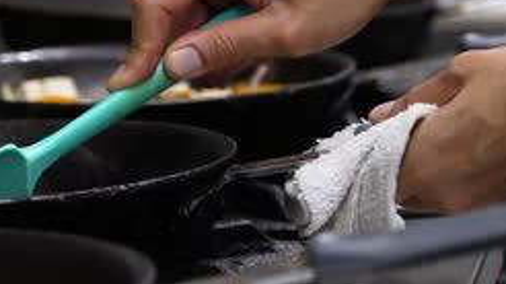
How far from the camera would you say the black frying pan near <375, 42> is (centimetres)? It's roughly 143.2 centimetres from the lens.
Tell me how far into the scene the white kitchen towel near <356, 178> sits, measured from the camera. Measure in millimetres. Depth: 1057 millimetres.
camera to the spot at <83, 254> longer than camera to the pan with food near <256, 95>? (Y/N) N
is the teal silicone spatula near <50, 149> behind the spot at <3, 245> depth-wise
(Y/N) Y
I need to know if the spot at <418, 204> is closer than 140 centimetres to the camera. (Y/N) Y
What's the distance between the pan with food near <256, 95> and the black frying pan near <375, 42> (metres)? Best guess: 0.287 metres.
